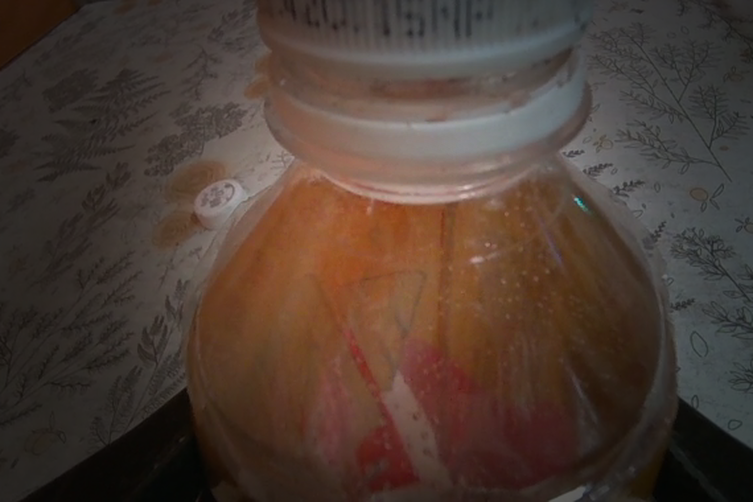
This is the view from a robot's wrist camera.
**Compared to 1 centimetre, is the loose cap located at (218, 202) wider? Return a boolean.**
True

